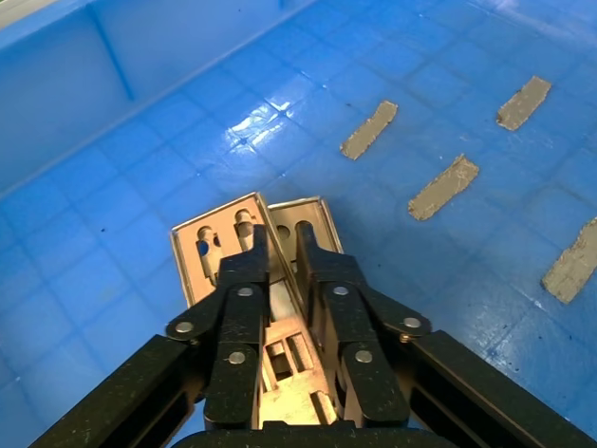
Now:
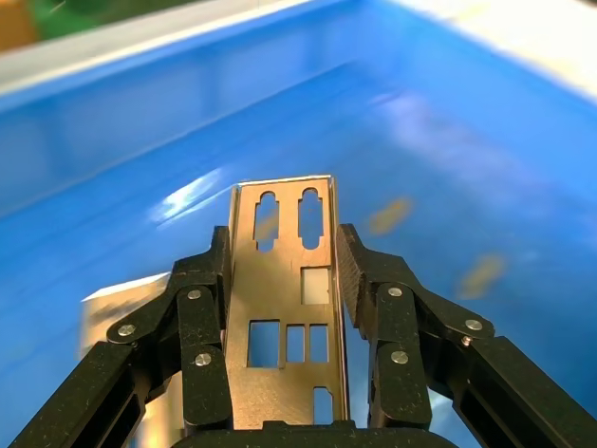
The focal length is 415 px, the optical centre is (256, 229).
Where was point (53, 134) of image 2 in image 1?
[106, 55]
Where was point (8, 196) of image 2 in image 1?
[73, 134]
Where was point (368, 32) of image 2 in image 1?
out of view
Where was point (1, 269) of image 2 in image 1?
[78, 210]
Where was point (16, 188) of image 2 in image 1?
[80, 123]
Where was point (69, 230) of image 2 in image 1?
[140, 162]
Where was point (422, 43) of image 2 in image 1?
out of view
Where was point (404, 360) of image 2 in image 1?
on the gripper
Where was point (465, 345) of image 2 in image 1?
on the gripper
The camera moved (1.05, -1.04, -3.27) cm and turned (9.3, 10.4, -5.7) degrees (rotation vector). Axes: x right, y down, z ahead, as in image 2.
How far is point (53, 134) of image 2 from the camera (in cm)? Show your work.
In image 1: (106, 55)
Lens distortion: small
Corrected for the turn = (106, 55) rotated by (-9.3, -10.4, 5.7) degrees = (42, 101)
Shift in y = 101 - 134 = -33 px
Pixels from centre = 101 - 229 = -128 px
Depth = (focal length * move down - pixels from centre * move ahead) / shift = (415 * (-1.04) - (-128) * (-3.27)) / (-33) = (-431.6 - 418.56) / (-33) = -850.16 / (-33) = 25.8 cm
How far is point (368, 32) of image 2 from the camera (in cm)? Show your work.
In image 1: out of view, so can't triangulate
Depth ≈ 41.0 cm
